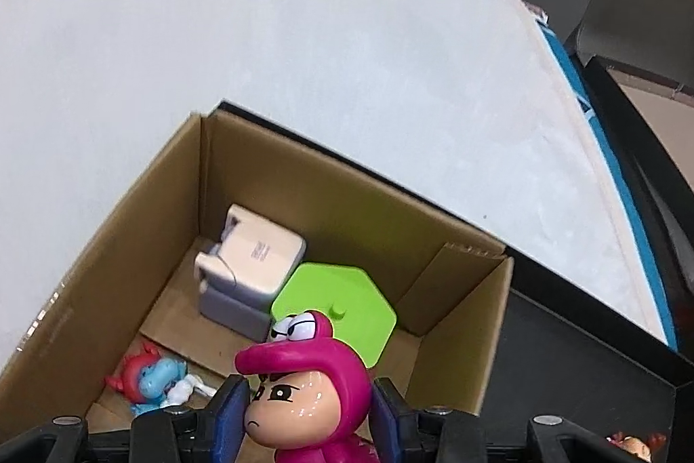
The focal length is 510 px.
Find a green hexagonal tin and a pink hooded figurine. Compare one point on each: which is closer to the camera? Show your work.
Green hexagonal tin: at (343, 303), depth: about 22.6 cm
Pink hooded figurine: at (327, 462), depth: about 11.9 cm
Compare the depths: 11.9 < 22.6
Closer: pink hooded figurine
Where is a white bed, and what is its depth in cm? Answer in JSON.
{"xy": [93, 89], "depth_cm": 33.7}
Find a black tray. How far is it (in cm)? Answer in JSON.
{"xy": [601, 360], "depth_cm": 31.6}
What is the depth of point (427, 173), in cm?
36.6
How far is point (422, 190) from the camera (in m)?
0.356
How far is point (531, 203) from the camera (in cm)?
37.6
